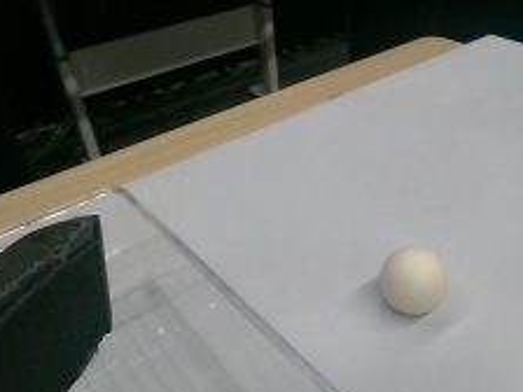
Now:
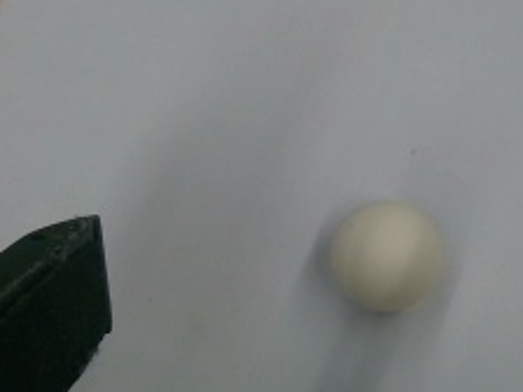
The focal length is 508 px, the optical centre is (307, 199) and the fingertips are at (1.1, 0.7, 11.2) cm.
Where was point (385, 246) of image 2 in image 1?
[410, 267]
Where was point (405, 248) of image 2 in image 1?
[424, 273]
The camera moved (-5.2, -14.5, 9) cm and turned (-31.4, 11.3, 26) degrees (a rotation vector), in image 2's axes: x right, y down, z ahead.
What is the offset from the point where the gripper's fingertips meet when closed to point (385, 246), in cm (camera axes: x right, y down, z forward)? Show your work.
In image 1: (410, 267)
Lens distortion: small
Corrected for the turn = (410, 267) rotated by (31.4, -11.3, -26) degrees = (268, -49)
Parallax in y = -49 − 246 = -295 px
Pixels from centre = -49 − 199 = -248 px
Depth = (focal length × move down − pixels from centre × move ahead) / parallax = (508 × (-14.5) − (-248) × 9) / (-295) = (-7366 − (-2232)) / (-295) = -5134 / (-295) = 17.4 cm
Right of the camera = (x − centre x) × depth / focal length = (385 − 307) × 17.4 / 508 = 2.7 cm
Down from the camera = (y − centre y) × depth / focal length = (246 − 199) × 17.4 / 508 = 1.6 cm
From the fingertips = (right, down, depth) − fingertips = (2.7, 1.6, 17.4) − (1.1, 0.7, 11.2) = (1.6, 0.9, 6.2) cm
Between the fingers? no
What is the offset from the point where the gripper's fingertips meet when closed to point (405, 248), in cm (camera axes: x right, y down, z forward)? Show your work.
In image 1: (424, 273)
Lens distortion: small
Corrected for the turn = (424, 273) rotated by (31.4, -11.3, -26) degrees = (284, -48)
Parallax in y = -48 − 248 = -296 px
Pixels from centre = -48 − 199 = -247 px
Depth = (focal length × move down − pixels from centre × move ahead) / parallax = (508 × (-14.5) − (-247) × 9) / (-296) = (-7366 − (-2223)) / (-296) = -5143 / (-296) = 17.4 cm
Right of the camera = (x − centre x) × depth / focal length = (405 − 307) × 17.4 / 508 = 3.4 cm
Down from the camera = (y − centre y) × depth / focal length = (248 − 199) × 17.4 / 508 = 1.7 cm
From the fingertips = (right, down, depth) − fingertips = (3.4, 1.7, 17.4) − (1.1, 0.7, 11.2) = (2.3, 1.0, 6.2) cm
Between the fingers? no
